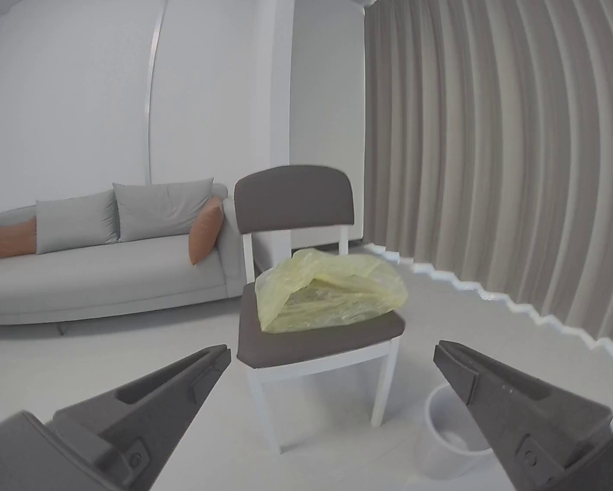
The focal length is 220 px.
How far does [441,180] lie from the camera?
5.061 ft

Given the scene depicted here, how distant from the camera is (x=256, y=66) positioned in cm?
126.3

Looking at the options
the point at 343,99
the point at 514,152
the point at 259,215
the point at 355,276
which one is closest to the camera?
the point at 355,276

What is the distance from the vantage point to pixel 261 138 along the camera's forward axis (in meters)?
1.280

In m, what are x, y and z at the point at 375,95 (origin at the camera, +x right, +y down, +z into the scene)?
(0.703, -1.578, 2.003)

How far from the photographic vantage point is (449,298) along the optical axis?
1.328m

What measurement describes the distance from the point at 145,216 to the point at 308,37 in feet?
7.141

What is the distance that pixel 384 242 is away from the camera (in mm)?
2271

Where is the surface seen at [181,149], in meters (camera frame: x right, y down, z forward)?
(-1.021, -0.761, 1.605)

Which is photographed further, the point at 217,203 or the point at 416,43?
the point at 416,43

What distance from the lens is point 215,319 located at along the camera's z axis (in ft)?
4.090

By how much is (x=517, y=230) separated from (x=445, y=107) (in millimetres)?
1056

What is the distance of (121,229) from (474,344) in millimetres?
2246

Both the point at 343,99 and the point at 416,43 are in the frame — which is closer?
the point at 416,43

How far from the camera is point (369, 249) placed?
2.354 metres

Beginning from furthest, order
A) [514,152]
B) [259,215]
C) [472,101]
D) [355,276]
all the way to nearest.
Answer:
[472,101]
[514,152]
[259,215]
[355,276]

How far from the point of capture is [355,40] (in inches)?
73.97

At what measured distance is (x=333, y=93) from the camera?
1.969 m

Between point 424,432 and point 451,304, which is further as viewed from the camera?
point 451,304

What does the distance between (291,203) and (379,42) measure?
2348 mm

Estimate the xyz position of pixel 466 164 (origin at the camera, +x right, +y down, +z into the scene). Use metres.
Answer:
(1.161, -0.588, 1.332)

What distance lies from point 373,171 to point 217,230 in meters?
1.780

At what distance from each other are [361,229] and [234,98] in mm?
1845
